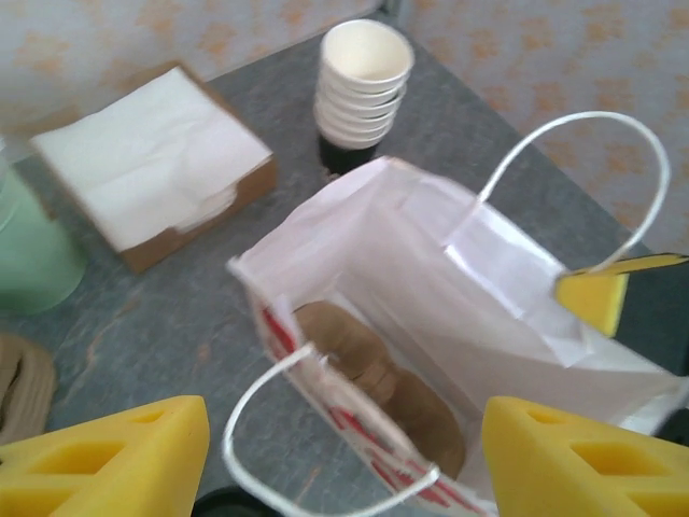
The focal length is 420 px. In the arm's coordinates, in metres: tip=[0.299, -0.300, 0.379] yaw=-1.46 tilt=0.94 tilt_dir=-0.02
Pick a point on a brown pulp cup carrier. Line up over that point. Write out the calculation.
Brown pulp cup carrier: pixel (27, 371)
Going straight down, the gripper lands at: (284, 462)
Error right in the picture: about -0.216 m
Error up in the picture: about 0.064 m
Picture right, in the arm's axes = (cos(yaw), sin(yaw)) = (cos(-1.46), sin(-1.46)) = (0.111, -0.994)
Picture up, in the arm's axes = (-sin(yaw), cos(yaw)) = (0.994, 0.111)
Move = error right * picture right + error up * picture up = -0.216 * (0.111, -0.994) + 0.064 * (0.994, 0.111) = (0.040, 0.222) m
Goal = tip + move = (0.299, -0.300) + (0.040, 0.222) = (0.339, -0.078) m
Distance to move = sqrt(0.040^2 + 0.222^2) = 0.226 m
Lined up already (within 0.02 m)? 0.226 >= 0.02, so no
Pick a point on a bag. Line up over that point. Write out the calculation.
Bag: pixel (395, 245)
Going straight down, the gripper lands at: (284, 462)
Error right in the picture: about 0.070 m
Error up in the picture: about 0.146 m
Picture right, in the arm's axes = (cos(yaw), sin(yaw)) = (cos(-1.46), sin(-1.46)) = (0.111, -0.994)
Picture up, in the arm's axes = (-sin(yaw), cos(yaw)) = (0.994, 0.111)
Move = error right * picture right + error up * picture up = 0.070 * (0.111, -0.994) + 0.146 * (0.994, 0.111) = (0.153, -0.053) m
Goal = tip + move = (0.299, -0.300) + (0.153, -0.053) = (0.452, -0.353) m
Distance to move = sqrt(0.153^2 + (-0.053)^2) = 0.162 m
Lined up already (within 0.02 m)? 0.162 >= 0.02, so no
